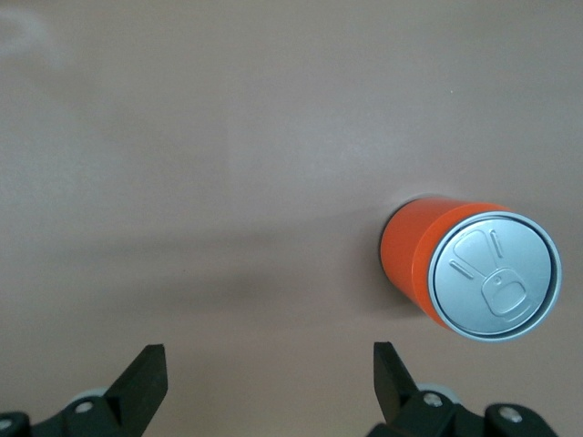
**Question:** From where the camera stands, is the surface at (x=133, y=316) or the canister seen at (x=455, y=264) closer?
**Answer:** The closer one is the canister seen at (x=455, y=264).

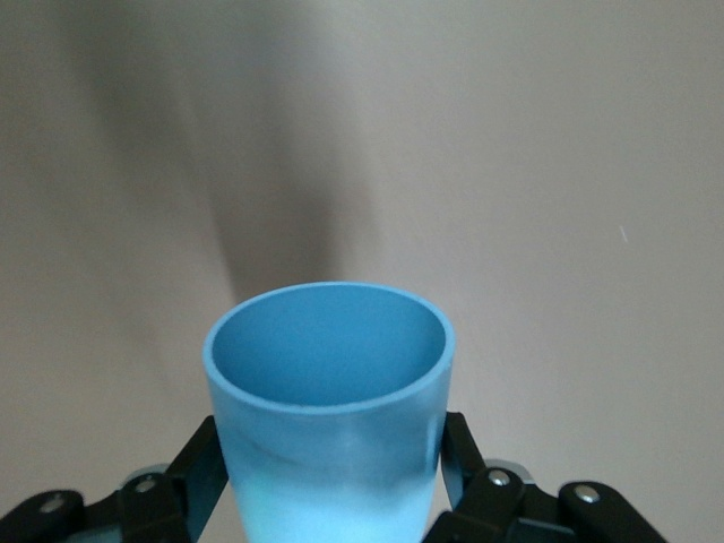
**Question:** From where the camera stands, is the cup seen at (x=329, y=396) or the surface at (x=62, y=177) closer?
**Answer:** The closer one is the cup seen at (x=329, y=396).

